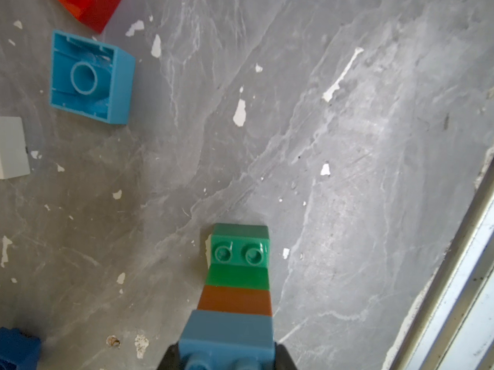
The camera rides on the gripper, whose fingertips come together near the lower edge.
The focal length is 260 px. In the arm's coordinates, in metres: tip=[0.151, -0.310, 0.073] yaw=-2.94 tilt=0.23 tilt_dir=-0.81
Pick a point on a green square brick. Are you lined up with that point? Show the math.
Green square brick: pixel (240, 243)
Going straight down, the gripper lands at: (220, 360)
Offset right in the picture ≈ 0.004 m
Offset up in the picture ≈ 0.027 m
Picture right, in the arm's axes = (cos(yaw), sin(yaw)) = (cos(-2.94), sin(-2.94)) = (-0.980, -0.200)
Picture up, in the arm's axes = (-sin(yaw), cos(yaw)) = (0.200, -0.980)
Move = offset right × picture right + offset up × picture up = 0.004 × (-0.980, -0.200) + 0.027 × (0.200, -0.980) = (0.001, -0.027) m
New position = tip + move = (0.151, -0.310) + (0.001, -0.027) = (0.152, -0.337) m
Distance to move = √(0.001² + (-0.027)²) = 0.027 m
Lined up (within 0.02 m)? 0.027 ≥ 0.02, so no
